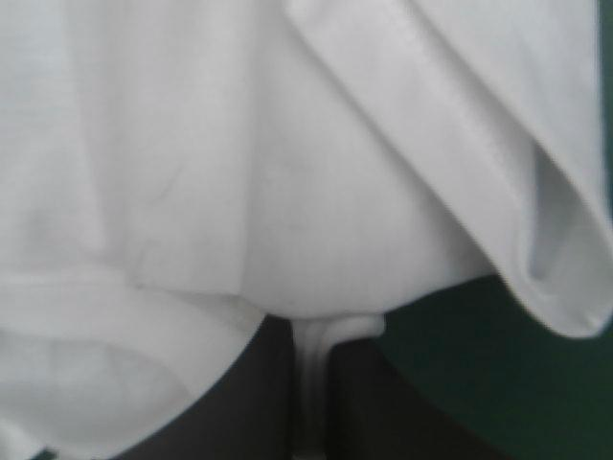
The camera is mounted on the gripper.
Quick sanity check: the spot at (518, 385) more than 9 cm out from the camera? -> Yes.
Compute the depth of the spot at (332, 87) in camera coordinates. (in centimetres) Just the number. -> 10.3
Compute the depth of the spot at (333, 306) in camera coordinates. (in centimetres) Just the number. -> 11.4
